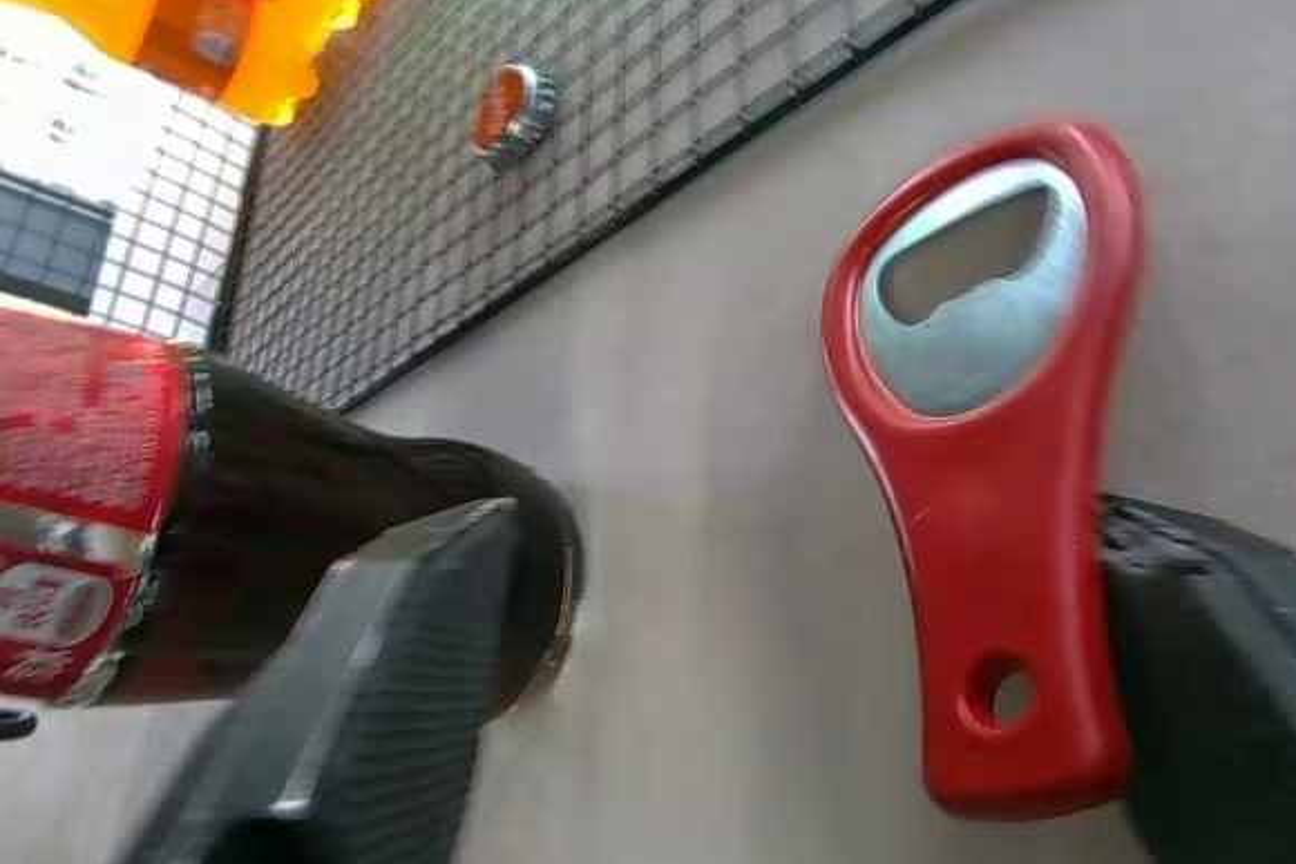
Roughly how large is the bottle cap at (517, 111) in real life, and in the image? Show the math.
True span ≈ 2.8 cm
Edge pixels: (486, 164), (543, 70)
Apparent span = sqrt((543 - 486)^2 + (164 - 70)^2) = 110 px
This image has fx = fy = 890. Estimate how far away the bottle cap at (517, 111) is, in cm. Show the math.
Distance = focal length * true span / apparent span = 890 * 2.8 / 110 = 22.7 cm
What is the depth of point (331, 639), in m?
0.068
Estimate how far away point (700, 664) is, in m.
0.144
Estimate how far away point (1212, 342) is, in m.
0.097
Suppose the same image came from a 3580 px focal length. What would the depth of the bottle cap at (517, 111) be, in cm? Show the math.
Distance = focal length * true span / apparent span = 3580 * 2.8 / 110 = 91.1 cm
